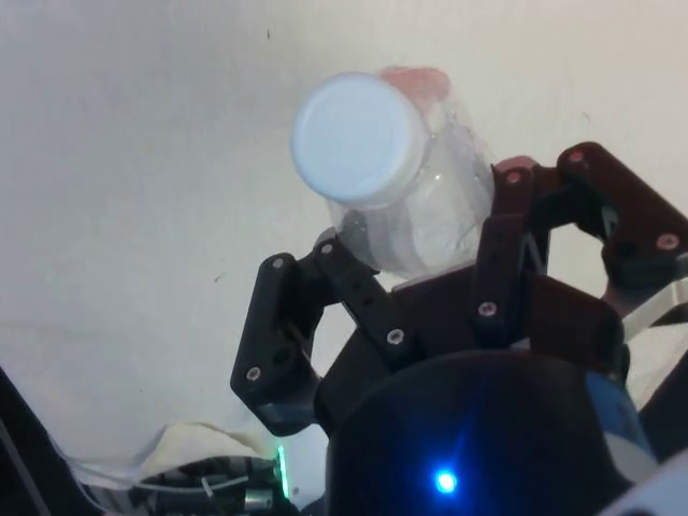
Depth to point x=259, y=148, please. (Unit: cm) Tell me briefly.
Roughly 49.2 cm from the viewpoint.
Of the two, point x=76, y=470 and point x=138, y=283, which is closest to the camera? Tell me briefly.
Point x=138, y=283 is nearer.
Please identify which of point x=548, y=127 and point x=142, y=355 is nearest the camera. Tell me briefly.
Point x=548, y=127, by the look of it.
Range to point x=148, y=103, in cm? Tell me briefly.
Its depth is about 45.0 cm.
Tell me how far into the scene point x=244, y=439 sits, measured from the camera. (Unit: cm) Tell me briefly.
Estimated at 81.2 cm.
